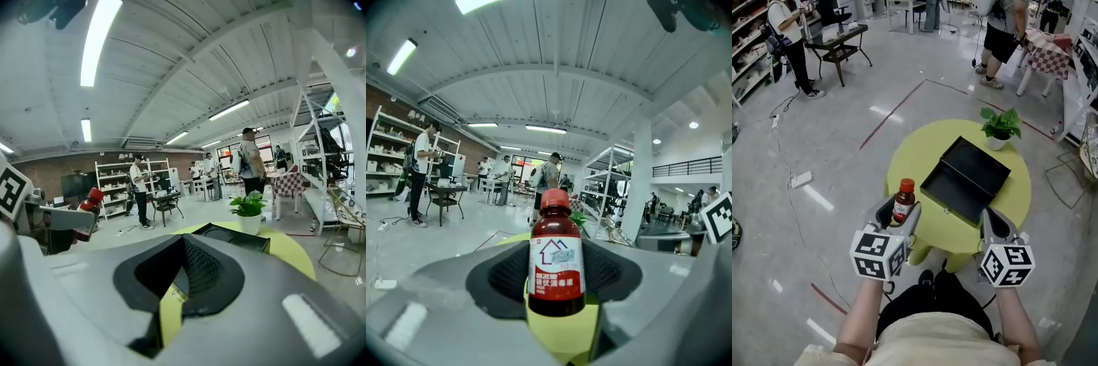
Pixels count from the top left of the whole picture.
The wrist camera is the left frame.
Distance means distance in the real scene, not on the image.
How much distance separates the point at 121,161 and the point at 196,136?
10.913ft

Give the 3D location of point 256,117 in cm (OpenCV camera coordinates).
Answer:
(267.7, -238.4, 311.5)

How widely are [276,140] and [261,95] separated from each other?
2927mm

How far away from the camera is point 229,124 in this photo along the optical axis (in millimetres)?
3643

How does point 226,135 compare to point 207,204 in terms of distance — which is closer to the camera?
point 207,204

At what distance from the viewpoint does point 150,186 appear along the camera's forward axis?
4321 mm

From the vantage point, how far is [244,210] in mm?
395

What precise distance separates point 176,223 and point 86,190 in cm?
327.6

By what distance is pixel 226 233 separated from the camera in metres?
0.344

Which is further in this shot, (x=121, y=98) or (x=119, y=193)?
(x=119, y=193)

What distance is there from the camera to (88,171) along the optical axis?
3.130 metres

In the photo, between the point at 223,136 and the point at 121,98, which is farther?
the point at 223,136

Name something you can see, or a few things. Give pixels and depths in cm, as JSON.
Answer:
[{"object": "box", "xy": [233, 236], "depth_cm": 31.5}]

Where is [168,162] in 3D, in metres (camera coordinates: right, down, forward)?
(-0.690, -0.959, 4.981)

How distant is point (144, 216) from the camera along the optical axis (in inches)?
84.51

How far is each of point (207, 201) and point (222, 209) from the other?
3.175ft

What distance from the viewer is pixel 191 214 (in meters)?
2.638

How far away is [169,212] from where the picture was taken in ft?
9.722
